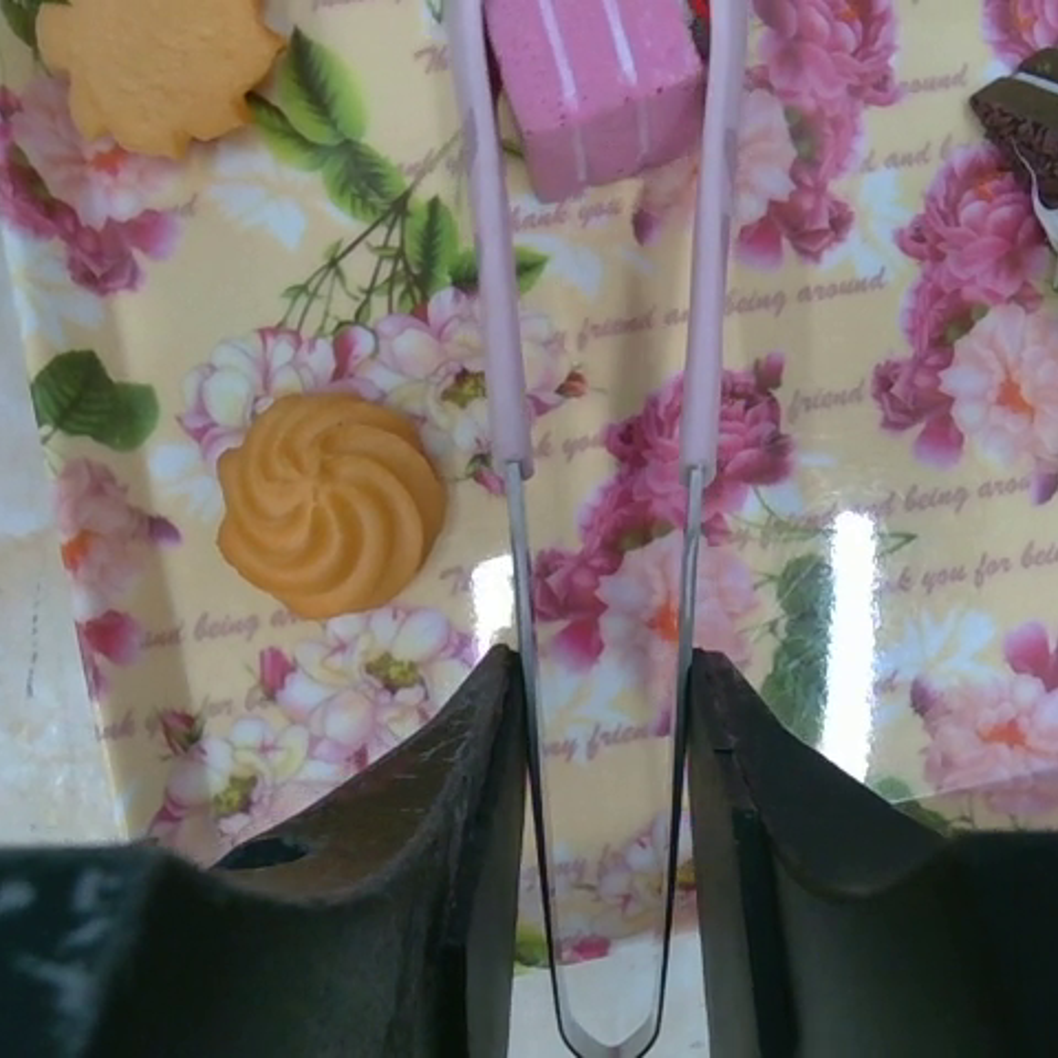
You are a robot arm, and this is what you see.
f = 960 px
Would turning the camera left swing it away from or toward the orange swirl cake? toward
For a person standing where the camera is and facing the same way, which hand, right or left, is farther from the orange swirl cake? right
